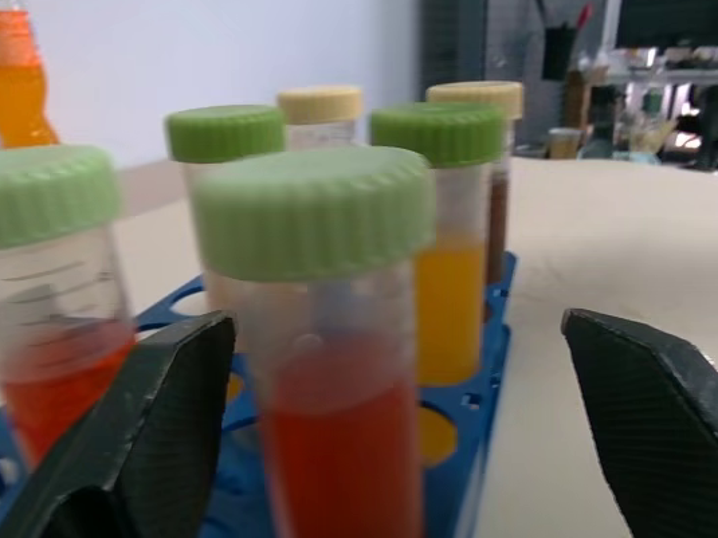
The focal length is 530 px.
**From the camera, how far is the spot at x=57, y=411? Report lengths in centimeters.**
10 cm

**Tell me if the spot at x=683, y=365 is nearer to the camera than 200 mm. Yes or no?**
Yes

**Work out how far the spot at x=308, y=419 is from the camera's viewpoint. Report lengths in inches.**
3 in

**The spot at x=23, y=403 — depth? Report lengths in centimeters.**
10 cm

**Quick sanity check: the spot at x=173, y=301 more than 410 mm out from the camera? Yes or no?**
No

